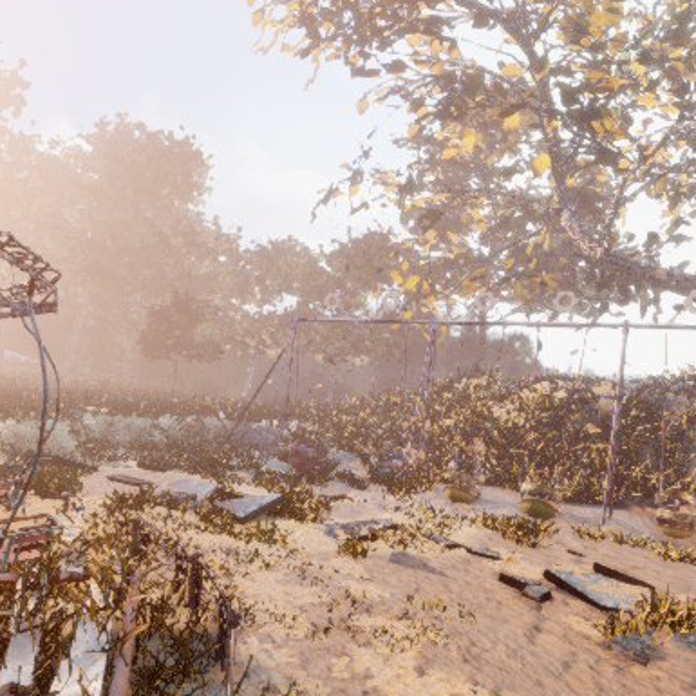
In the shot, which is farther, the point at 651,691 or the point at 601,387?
the point at 601,387

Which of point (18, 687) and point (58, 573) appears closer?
point (18, 687)

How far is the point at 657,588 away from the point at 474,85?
79.2 ft

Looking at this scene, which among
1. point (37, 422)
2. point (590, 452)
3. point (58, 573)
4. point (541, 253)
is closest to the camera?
point (58, 573)

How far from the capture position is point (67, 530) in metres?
7.73

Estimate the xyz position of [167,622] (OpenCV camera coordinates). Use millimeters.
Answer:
(-2276, 3451, 6769)

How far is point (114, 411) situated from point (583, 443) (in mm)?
20784

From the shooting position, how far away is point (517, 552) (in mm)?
13716

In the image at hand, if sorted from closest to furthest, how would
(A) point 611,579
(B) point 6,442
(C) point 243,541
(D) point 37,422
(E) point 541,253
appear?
(C) point 243,541 < (A) point 611,579 < (B) point 6,442 < (D) point 37,422 < (E) point 541,253

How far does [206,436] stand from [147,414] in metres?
3.39

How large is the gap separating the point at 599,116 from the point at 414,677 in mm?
24274

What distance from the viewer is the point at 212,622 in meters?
6.43

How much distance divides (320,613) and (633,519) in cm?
1659

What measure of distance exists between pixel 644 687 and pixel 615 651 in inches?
38.9

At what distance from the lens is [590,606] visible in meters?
10.5

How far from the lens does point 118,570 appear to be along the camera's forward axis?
629 cm

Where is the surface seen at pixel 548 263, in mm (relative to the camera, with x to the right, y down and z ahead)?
(16465, -6869, 52000)

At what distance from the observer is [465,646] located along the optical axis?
7.30 metres

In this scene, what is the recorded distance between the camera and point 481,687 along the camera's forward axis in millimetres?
6277

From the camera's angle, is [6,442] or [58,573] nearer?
[58,573]

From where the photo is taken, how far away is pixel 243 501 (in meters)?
14.2

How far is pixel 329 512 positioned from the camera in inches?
613

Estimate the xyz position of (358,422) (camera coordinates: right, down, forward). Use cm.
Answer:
(46, 468, 3555)
